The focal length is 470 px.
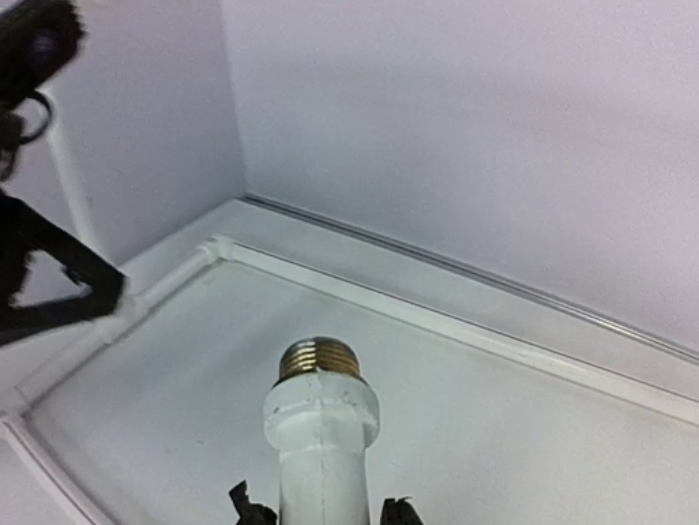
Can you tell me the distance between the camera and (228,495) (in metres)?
0.363

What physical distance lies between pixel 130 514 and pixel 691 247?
647mm

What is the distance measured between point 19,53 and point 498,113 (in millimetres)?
499

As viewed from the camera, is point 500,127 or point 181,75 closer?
point 500,127

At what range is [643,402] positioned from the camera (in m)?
0.410

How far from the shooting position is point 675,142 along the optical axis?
16.17 inches

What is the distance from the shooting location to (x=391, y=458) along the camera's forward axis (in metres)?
0.393

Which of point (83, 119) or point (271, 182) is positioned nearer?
point (83, 119)

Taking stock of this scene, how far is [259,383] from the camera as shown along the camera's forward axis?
47.5 centimetres

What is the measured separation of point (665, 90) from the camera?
39.2cm

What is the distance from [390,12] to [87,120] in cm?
44.1

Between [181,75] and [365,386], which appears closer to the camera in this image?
[365,386]

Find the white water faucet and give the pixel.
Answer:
(322, 431)

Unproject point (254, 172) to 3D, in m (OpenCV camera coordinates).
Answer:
(-0.177, -0.169, 0.855)

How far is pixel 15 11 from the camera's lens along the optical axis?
0.145 metres

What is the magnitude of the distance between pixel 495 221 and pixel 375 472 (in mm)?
366

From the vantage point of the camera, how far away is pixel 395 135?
0.631 m

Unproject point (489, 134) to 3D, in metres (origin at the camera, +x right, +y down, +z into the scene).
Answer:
(0.172, -0.158, 0.547)
